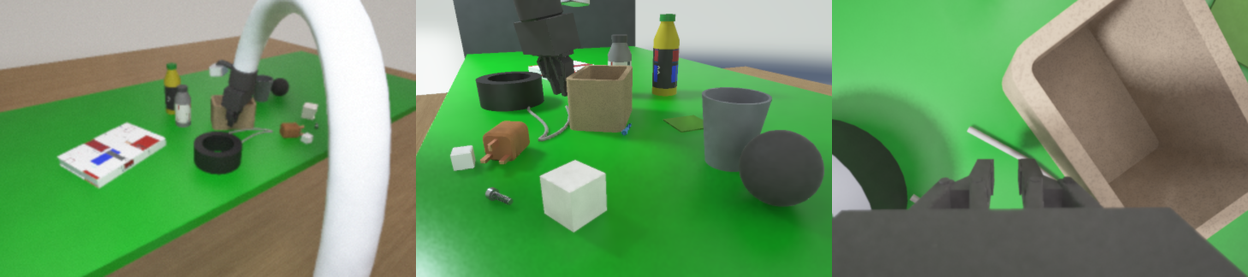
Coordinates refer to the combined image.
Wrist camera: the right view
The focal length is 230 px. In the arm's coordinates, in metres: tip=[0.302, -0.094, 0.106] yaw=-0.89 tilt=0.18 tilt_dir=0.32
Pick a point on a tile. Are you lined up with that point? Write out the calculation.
Tile: pixel (1237, 26)
Spot straight below the gripper: (1003, 156)
Offset right in the picture ≈ 0.174 m
Offset up in the picture ≈ 0.096 m
Picture right, in the arm's axes = (cos(yaw), sin(yaw)) = (cos(-0.89), sin(-0.89)) = (0.629, -0.777)
Picture up, in the arm's axes = (-sin(yaw), cos(yaw)) = (0.777, 0.629)
Move = offset right × picture right + offset up × picture up = 0.174 × (0.629, -0.777) + 0.096 × (0.777, 0.629) = (0.184, -0.075) m
New position = tip + move = (0.302, -0.094) + (0.184, -0.075) = (0.486, -0.169) m
Distance to move = √(0.184² + (-0.075)²) = 0.199 m
Lined up (within 0.02 m)? 0.199 ≥ 0.02, so no
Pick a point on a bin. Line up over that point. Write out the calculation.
Bin: pixel (1142, 105)
Spot straight below the gripper: (1003, 156)
Offset right in the picture ≈ 0.100 m
Offset up in the picture ≈ 0.038 m
Picture right, in the arm's axes = (cos(yaw), sin(yaw)) = (cos(-0.89), sin(-0.89)) = (0.629, -0.777)
Picture up, in the arm's axes = (-sin(yaw), cos(yaw)) = (0.777, 0.629)
Move = offset right × picture right + offset up × picture up = 0.100 × (0.629, -0.777) + 0.038 × (0.777, 0.629) = (0.092, -0.054) m
New position = tip + move = (0.302, -0.094) + (0.092, -0.054) = (0.394, -0.148) m
Distance to move = √(0.092² + (-0.054)²) = 0.107 m
Already lined up (within 0.02 m)? 0.107 ≥ 0.02, so no
